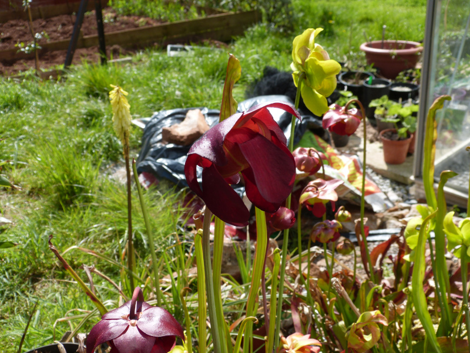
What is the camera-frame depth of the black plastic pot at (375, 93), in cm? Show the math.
Edge pixels: (377, 77), (371, 118)
Real size across the line of sight ≈ 21.6 cm
Apparent size = √((377 - 371)² + (118 - 77)²) = 41 px
Focal length ≈ 610 px
Distance = focal length × real size / apparent size = 610 × 21.6 / 41 = 321.4 cm
